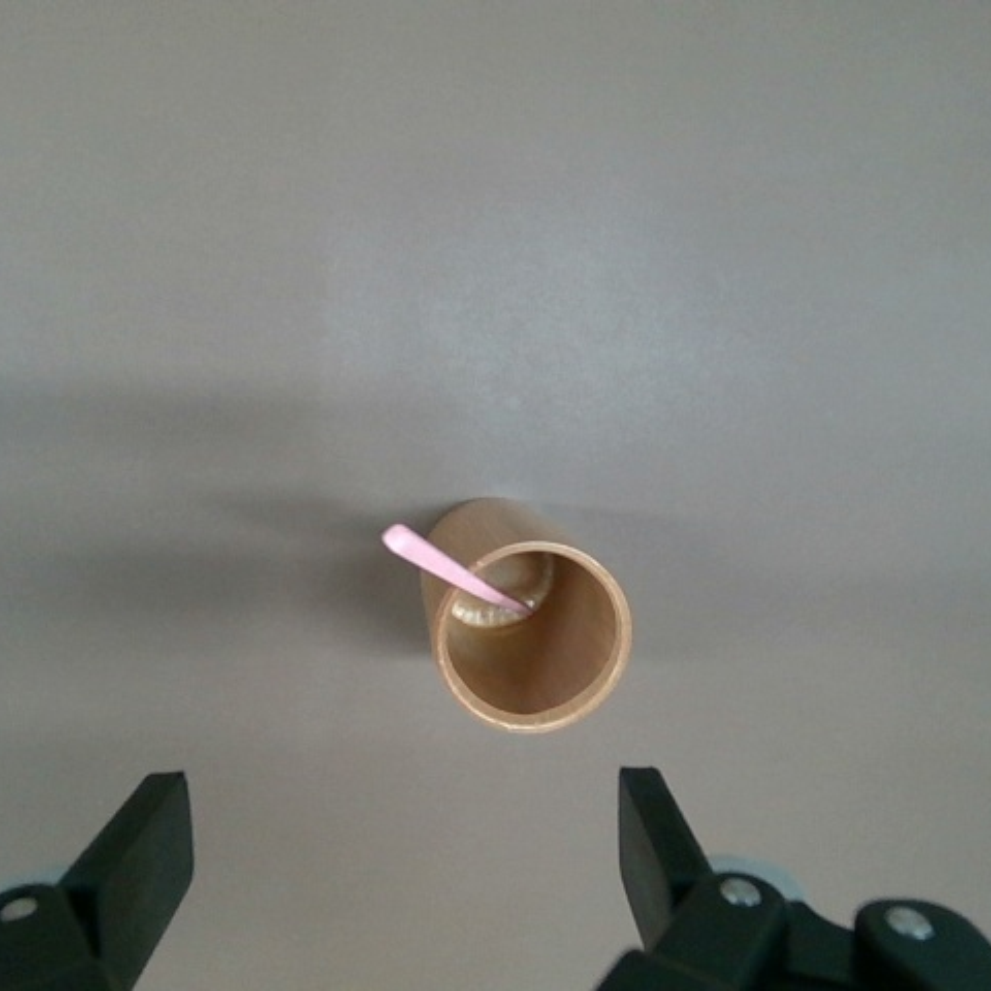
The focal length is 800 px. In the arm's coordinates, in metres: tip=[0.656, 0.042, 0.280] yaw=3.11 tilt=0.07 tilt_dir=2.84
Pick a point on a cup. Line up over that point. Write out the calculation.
Cup: at (537, 672)
Where the gripper would land: (397, 540)
Offset right in the image ≈ 0.064 m
Offset up in the image ≈ -0.050 m
Image right, in the arm's axes = (cos(yaw), sin(yaw)) = (cos(3.11), sin(3.11)) = (-1.000, 0.032)
Image up, in the arm's axes = (-sin(yaw), cos(yaw)) = (-0.032, -1.000)
Move = offset right × image right + offset up × image up = 0.064 × (-1.000, 0.032) + (-0.050) × (-0.032, -1.000) = (-0.062, 0.052) m
New position = tip + move = (0.656, 0.042) + (-0.062, 0.052) = (0.594, 0.094) m
Length of the move = √((-0.062)² + 0.052²) = 0.081 m
Lined up to begin with (within 0.02 m)? 0.081 ≥ 0.02, so no
